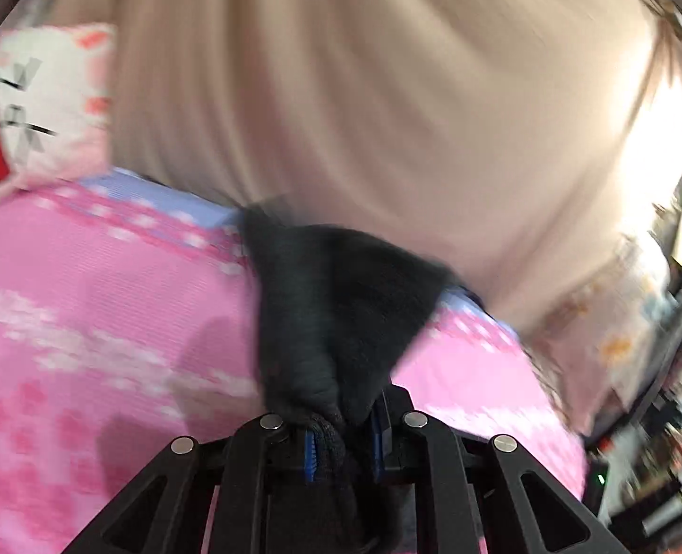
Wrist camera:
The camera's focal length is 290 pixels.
What's the z-distance of the beige curtain at x=366, y=93 from the camera? No need to be exact.
Answer:
378 millimeters
Which is further off, the surface at x=335, y=173 or the surface at x=424, y=437?
Answer:
The surface at x=335, y=173
From the viewpoint of this shot, is the surface at x=258, y=163 under 200 millimeters away?
Answer:
No
What's the 3D distance the surface at x=258, y=163 to the beige curtain at x=366, y=93? No need to be exact.
Answer:
221 millimeters
